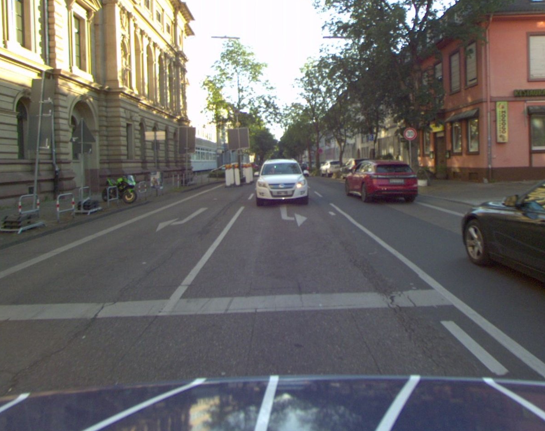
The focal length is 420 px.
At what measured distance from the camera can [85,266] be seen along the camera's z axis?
24.4 ft

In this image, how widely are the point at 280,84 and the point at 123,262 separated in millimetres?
36213

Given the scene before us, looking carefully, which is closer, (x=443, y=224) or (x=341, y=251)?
(x=341, y=251)

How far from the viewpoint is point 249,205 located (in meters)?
16.3

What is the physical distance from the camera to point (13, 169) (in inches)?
622

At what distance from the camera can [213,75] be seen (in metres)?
42.5

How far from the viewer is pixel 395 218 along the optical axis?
11.7m

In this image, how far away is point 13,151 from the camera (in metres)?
15.7

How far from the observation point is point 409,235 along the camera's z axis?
9288 millimetres

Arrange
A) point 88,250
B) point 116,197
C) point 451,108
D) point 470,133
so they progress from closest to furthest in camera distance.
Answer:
point 88,250 → point 116,197 → point 470,133 → point 451,108

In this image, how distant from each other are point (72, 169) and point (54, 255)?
12864mm

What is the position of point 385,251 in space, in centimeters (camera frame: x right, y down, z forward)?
(201, 62, 754)

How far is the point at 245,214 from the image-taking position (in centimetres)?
1339

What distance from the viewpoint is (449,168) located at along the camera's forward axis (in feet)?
81.2

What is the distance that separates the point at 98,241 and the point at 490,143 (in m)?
18.7

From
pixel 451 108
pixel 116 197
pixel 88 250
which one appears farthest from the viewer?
pixel 451 108

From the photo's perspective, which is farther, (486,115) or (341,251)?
(486,115)

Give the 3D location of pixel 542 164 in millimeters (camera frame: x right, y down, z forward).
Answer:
(13464, -2572, 20519)

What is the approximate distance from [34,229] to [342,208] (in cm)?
909

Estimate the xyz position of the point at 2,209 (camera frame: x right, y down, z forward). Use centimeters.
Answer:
(-962, -26, 1498)

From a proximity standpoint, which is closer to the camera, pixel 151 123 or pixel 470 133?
pixel 470 133

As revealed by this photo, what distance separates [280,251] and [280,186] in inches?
269

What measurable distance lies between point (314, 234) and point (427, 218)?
3962 mm
